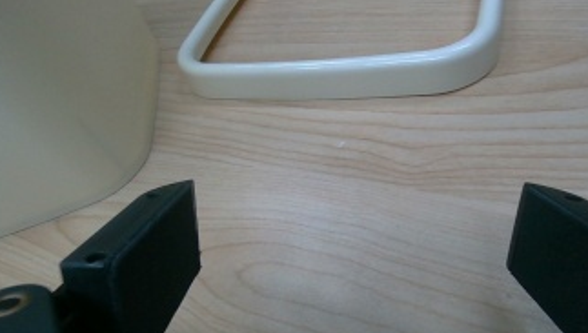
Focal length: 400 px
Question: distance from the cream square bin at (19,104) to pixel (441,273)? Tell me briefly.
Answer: My estimate is 15.0 centimeters.

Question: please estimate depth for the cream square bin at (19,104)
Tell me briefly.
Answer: It's roughly 14.1 centimeters from the lens.

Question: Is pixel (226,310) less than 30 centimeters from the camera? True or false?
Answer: true

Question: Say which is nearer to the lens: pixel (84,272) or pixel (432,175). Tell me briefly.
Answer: pixel (84,272)

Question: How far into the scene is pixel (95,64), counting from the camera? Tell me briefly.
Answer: About 16.9 centimeters from the camera.

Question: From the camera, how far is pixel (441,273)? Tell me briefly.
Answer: That's 11.4 centimeters.

